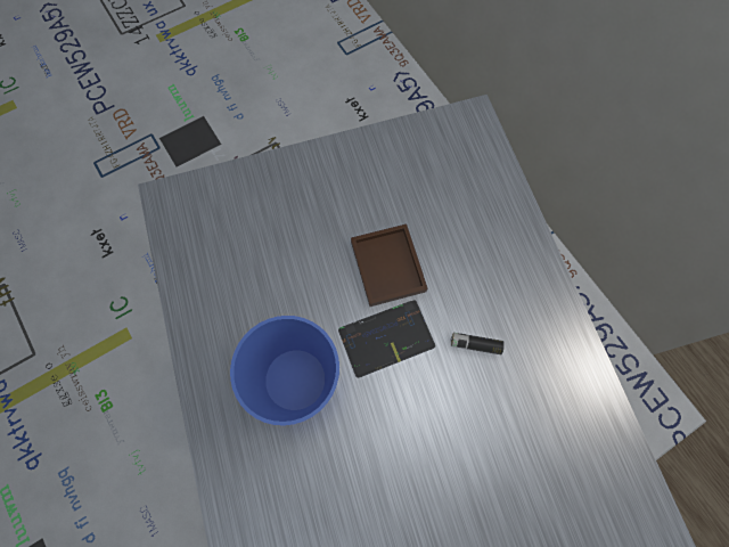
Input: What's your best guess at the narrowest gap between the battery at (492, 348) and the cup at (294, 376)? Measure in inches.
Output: 4.8
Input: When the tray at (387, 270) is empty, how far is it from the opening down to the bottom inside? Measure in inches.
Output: 0.3
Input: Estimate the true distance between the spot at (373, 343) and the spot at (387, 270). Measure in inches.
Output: 3.1
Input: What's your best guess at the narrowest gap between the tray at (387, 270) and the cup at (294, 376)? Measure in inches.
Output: 2.7
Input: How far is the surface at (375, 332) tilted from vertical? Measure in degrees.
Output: 90
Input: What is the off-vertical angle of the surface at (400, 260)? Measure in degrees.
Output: 90
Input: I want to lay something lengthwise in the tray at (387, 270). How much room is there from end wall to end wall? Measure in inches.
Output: 2.6
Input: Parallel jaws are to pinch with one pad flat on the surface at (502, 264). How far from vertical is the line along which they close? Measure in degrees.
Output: 0
